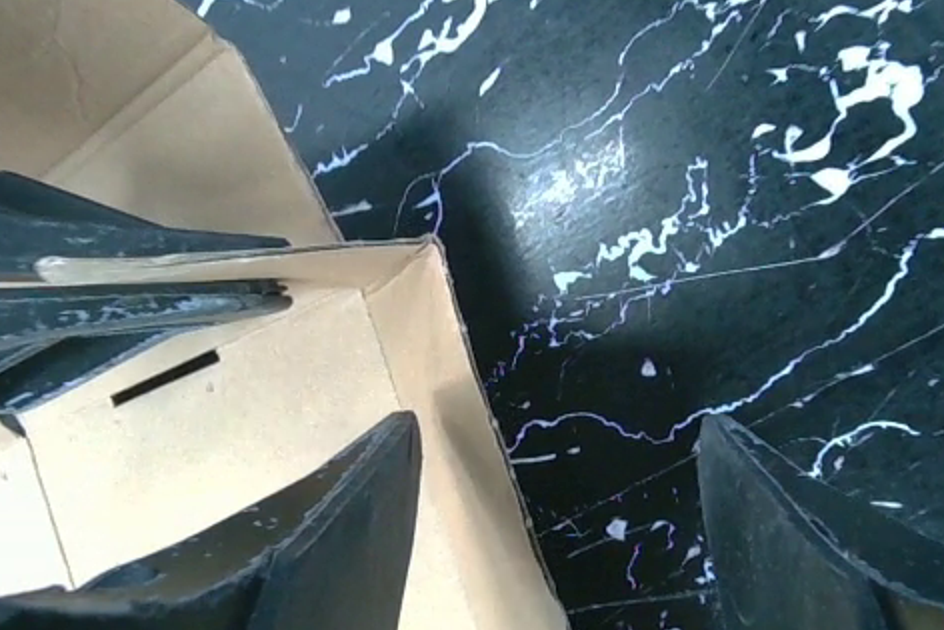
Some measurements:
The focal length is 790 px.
the box at pixel (x=63, y=67) left/right of gripper - Left.
depth reading for the box at pixel (x=63, y=67) - 6.6 inches.
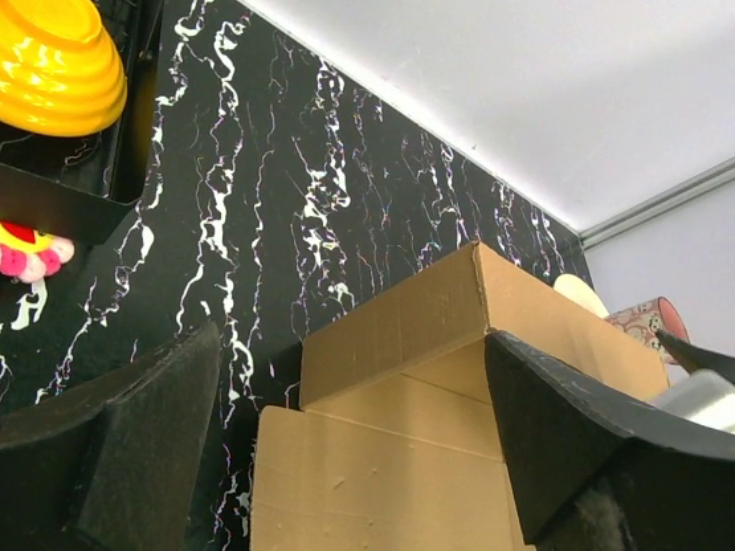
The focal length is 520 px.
the box at pixel (x=382, y=484) left/right of gripper - Right.
depth reading for the plush flower at pixel (x=25, y=253) - 11.5 inches.
